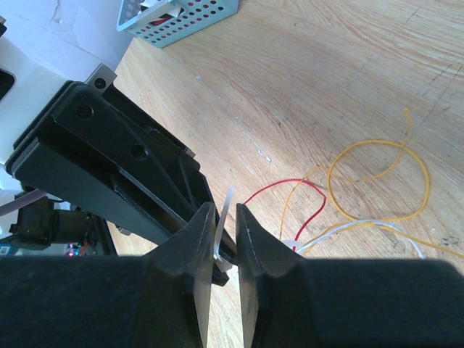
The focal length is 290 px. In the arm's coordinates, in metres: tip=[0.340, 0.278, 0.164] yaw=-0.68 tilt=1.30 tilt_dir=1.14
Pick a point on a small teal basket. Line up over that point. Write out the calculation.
Small teal basket: at (192, 14)
Going straight down, the gripper lands at: (337, 235)
Offset right in the image ~ -0.159 m
Offset up in the image ~ 0.335 m
Image right, in the arm's axes = (cos(yaw), sin(yaw)) = (cos(-0.68), sin(-0.68)) = (0.778, -0.629)
Image up, in the arm's axes = (-sin(yaw), cos(yaw)) = (0.629, 0.778)
Move = offset right * image right + offset up * image up = -0.159 * (0.778, -0.629) + 0.335 * (0.629, 0.778) = (0.087, 0.361) m
Target = tip + move = (0.340, 0.278) + (0.087, 0.361) = (0.427, 0.639) m
Distance to move = sqrt(0.087**2 + 0.361**2) = 0.371 m
Lined up before moving (within 0.02 m)? 0.371 >= 0.02, so no
